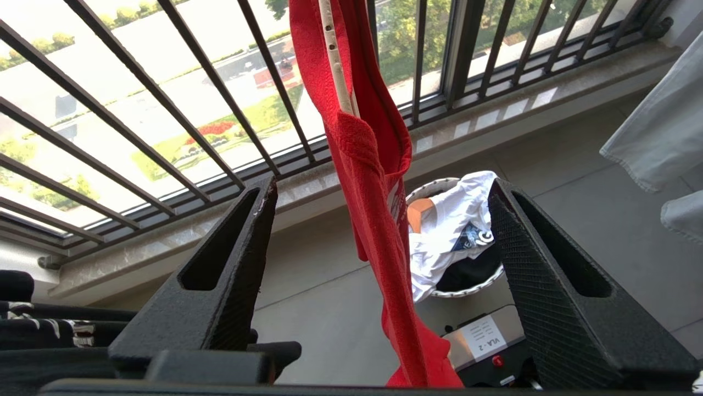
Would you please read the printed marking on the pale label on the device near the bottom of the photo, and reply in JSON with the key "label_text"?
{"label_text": "VLA-2"}
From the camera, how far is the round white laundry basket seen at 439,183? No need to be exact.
The depth is 46 inches.
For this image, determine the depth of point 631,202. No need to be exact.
About 55 inches.
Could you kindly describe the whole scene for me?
The photo looks down at a tiled floor beside a window with dark railings, with greenery and a road visible outside. A red cloth item hangs between two black gripper fingers in the foreground. Behind it, a round basket holding clothes sits on the floor, and white fabric hangs at the right.
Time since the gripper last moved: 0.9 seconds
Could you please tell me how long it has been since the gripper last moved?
It has been 0.9 seconds since the gripper last moved.
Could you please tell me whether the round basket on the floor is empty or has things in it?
It has things in it
